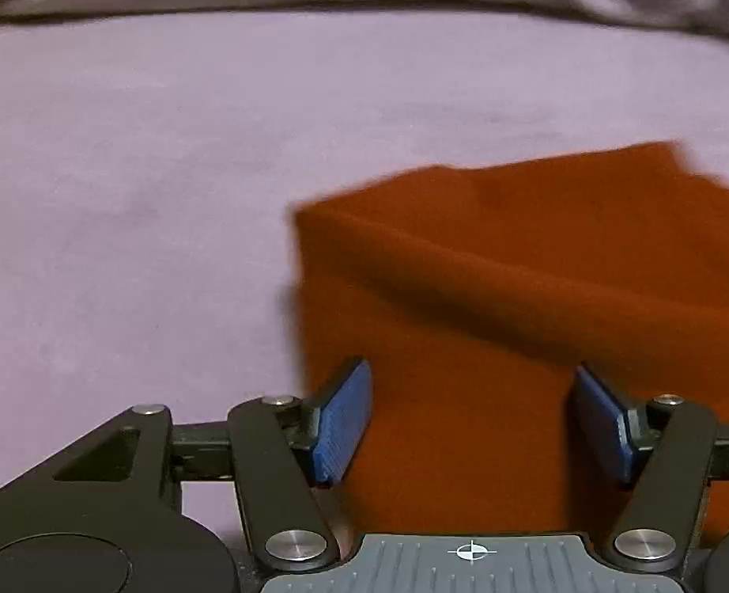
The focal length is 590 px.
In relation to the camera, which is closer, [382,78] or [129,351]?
[129,351]

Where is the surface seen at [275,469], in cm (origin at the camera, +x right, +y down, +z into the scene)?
(-1.4, 2.6, 8.4)

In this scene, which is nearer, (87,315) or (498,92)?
(87,315)

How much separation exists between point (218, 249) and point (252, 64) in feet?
0.543

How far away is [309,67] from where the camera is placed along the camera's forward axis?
332 mm

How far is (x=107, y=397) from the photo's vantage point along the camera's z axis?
0.182 meters

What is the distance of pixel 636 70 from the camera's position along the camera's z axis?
328mm

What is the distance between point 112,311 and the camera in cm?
20.6

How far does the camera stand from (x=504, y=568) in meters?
0.060

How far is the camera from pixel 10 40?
0.401m

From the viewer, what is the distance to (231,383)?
18.5 cm

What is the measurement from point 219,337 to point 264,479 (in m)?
0.122

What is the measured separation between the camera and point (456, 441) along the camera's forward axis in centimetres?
14.2

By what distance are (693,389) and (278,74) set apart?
0.278 meters

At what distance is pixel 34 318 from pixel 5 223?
0.229 feet

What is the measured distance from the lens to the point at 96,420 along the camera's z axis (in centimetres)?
17.6

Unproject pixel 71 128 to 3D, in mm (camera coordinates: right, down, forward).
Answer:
(-169, -88, 294)

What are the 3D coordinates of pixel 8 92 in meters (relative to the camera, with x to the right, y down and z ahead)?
(-0.251, -0.128, 0.332)

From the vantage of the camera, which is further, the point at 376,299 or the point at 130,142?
the point at 130,142

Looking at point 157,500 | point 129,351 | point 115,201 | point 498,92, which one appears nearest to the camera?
point 157,500

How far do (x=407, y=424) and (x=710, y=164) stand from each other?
0.223 m

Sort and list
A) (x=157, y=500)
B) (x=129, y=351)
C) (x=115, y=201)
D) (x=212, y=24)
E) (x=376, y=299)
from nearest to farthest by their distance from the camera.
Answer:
1. (x=157, y=500)
2. (x=376, y=299)
3. (x=129, y=351)
4. (x=115, y=201)
5. (x=212, y=24)

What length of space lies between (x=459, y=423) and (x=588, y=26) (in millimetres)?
357
